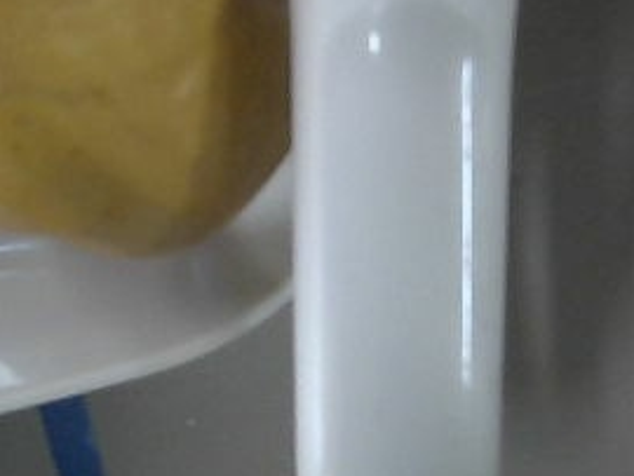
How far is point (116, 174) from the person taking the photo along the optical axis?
122mm

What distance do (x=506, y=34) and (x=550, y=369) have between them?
0.11 meters

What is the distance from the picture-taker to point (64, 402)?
216mm

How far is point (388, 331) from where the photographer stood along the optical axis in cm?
11.6

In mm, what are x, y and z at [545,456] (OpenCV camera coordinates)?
(45, 43, 215)

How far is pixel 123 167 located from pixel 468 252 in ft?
0.13

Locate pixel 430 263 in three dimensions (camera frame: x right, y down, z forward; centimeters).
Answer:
(1.2, 0.3, 11.5)

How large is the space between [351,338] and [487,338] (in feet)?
0.05

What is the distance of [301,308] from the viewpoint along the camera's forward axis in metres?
0.12

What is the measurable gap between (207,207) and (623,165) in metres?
0.09

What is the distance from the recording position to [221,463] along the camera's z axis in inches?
8.68

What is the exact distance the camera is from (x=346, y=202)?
113mm

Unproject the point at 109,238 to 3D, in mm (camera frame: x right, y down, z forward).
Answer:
(-25, 0, 130)

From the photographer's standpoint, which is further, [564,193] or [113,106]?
[564,193]

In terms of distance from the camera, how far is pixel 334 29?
4.34 inches

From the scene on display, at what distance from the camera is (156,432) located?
21.8cm

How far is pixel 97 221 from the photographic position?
127 millimetres

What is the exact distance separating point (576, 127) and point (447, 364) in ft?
0.26

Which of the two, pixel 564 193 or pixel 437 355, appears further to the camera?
pixel 564 193

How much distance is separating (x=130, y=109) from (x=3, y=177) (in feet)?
0.05
